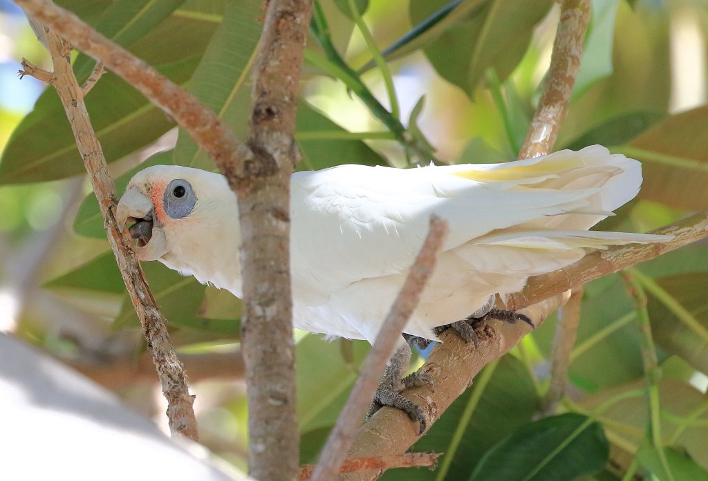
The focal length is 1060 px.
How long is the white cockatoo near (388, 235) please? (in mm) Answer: 353 mm.
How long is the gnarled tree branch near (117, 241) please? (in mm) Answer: 251 mm.
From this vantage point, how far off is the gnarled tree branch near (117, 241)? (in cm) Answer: 62.2 cm.
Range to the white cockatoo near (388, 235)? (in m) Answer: 0.689 m.
